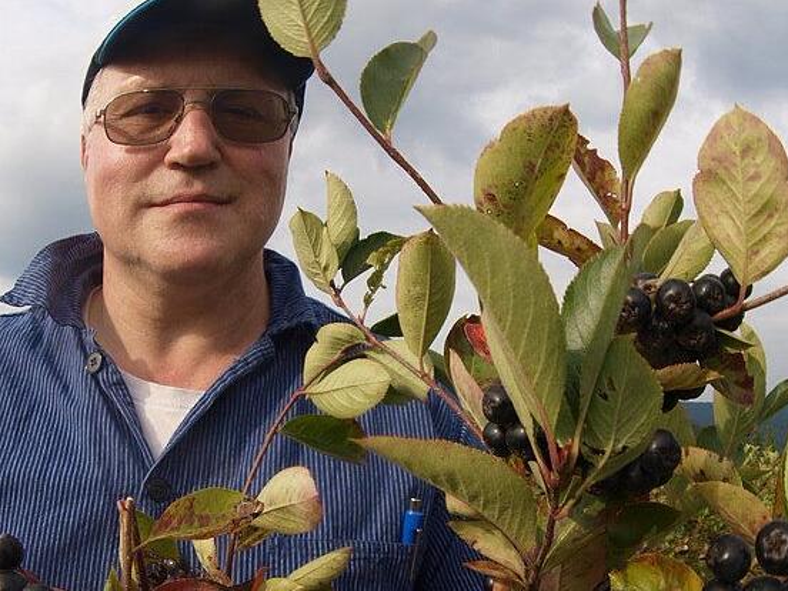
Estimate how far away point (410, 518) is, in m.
0.710
